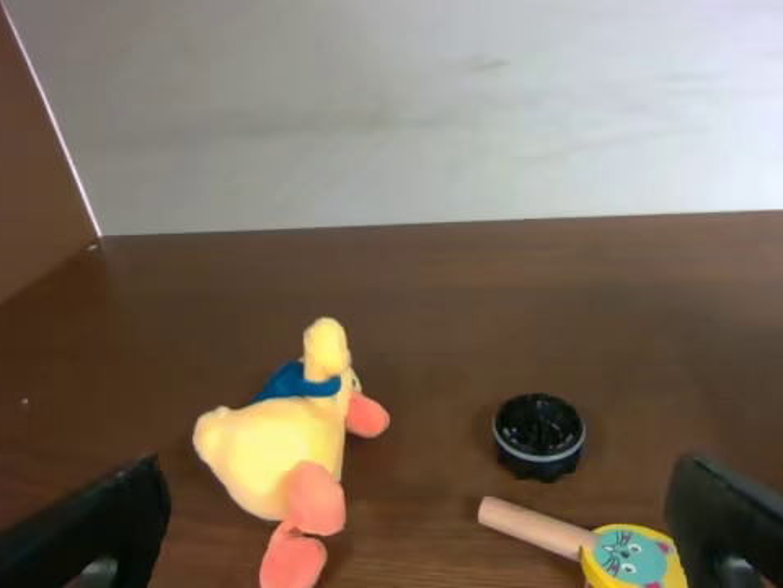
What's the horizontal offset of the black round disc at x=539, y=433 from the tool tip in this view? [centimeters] Right by 7 cm
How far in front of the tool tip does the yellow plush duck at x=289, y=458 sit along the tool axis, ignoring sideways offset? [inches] 5 in
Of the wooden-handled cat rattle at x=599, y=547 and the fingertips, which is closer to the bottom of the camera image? The wooden-handled cat rattle at x=599, y=547
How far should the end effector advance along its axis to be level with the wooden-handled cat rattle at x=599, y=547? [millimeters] 96 mm
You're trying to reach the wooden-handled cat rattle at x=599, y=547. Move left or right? Right
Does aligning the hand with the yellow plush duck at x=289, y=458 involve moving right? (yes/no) No
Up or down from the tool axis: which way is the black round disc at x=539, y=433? Down
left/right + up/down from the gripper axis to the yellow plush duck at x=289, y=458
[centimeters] Left by 7 cm; down by 12 cm
